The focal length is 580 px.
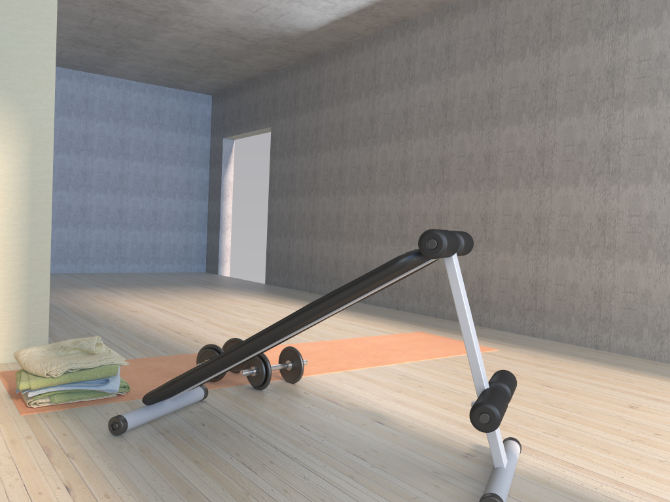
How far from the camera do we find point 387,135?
572 centimetres

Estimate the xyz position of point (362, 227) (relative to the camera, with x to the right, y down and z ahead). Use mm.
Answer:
(288, -241, 6011)

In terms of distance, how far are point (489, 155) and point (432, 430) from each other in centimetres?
306

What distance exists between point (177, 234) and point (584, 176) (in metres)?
6.35

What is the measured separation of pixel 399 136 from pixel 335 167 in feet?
3.44

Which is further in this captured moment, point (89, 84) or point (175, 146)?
point (175, 146)

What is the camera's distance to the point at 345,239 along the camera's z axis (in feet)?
20.5

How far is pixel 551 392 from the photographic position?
2791mm

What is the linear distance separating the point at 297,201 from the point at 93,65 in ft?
10.9

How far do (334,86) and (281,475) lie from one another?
17.5ft

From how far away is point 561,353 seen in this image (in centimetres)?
375

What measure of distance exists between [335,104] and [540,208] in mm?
2905

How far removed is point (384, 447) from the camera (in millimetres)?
1982

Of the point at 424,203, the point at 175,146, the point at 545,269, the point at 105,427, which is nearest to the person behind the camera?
the point at 105,427

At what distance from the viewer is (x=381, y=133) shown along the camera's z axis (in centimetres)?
580

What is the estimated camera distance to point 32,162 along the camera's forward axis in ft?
9.62

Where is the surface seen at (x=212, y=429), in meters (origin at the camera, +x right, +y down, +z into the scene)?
(-0.44, 0.64, 2.09)

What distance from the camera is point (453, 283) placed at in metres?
1.73

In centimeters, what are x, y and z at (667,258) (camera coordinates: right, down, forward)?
(206, 5, 360)

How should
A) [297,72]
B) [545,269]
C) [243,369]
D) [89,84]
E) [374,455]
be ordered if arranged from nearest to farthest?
[374,455] → [243,369] → [545,269] → [297,72] → [89,84]

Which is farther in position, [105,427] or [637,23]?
[637,23]

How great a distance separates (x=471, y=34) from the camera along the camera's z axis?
488cm

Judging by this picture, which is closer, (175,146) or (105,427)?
(105,427)
